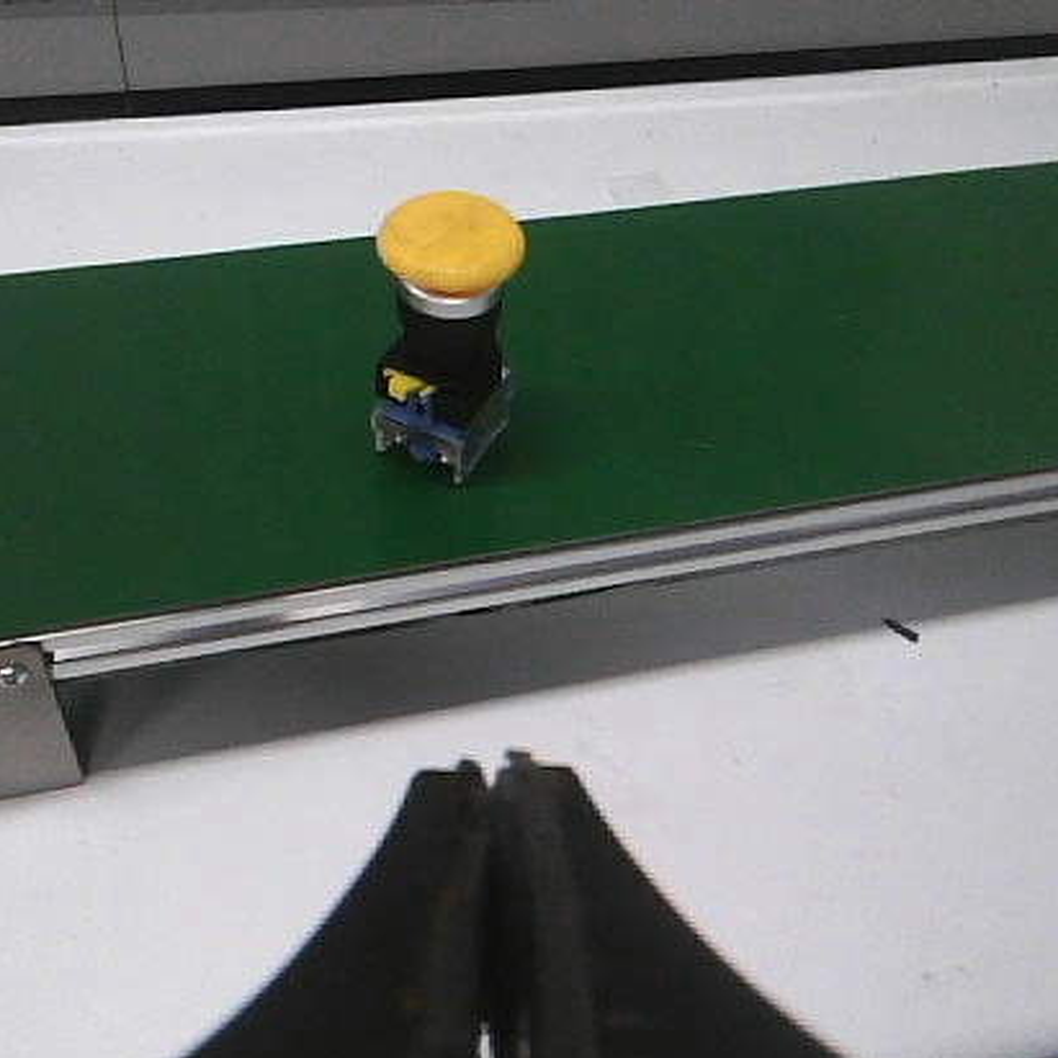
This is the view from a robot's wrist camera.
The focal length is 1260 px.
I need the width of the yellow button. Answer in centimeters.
Roughly 3.7 cm.
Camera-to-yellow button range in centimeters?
Roughly 31.7 cm.
